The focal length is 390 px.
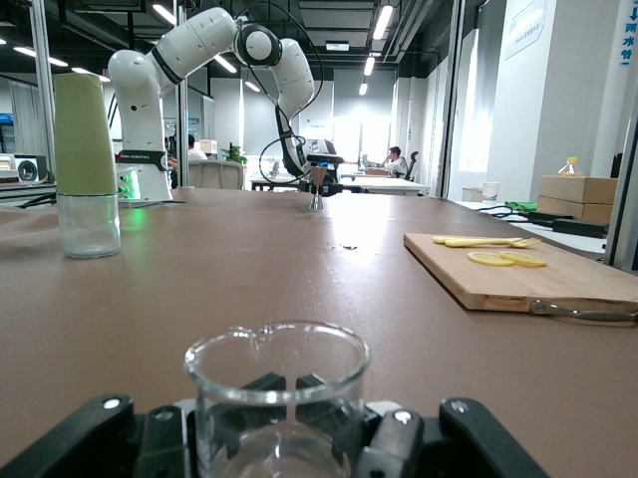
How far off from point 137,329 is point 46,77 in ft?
6.371

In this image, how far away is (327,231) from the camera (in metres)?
0.779

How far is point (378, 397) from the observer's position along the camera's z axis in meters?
0.226

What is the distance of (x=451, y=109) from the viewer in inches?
64.30

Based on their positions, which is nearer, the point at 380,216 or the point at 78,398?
the point at 78,398

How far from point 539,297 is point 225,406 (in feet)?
1.146

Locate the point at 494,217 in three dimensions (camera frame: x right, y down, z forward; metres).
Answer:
(0.509, -0.069, 1.129)

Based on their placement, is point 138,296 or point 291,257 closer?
point 138,296

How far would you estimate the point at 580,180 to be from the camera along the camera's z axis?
1028 mm

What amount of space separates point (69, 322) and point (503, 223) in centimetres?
98.1

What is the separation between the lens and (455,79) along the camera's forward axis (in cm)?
162.3

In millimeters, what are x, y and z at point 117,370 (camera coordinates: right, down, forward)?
(-130, 83, 243)

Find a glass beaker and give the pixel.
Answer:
(277, 398)

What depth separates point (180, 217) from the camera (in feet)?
2.884

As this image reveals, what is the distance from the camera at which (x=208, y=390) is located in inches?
4.29

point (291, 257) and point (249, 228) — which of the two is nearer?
point (291, 257)

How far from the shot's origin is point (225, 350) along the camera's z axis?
141mm

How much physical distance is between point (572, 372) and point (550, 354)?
2.8cm
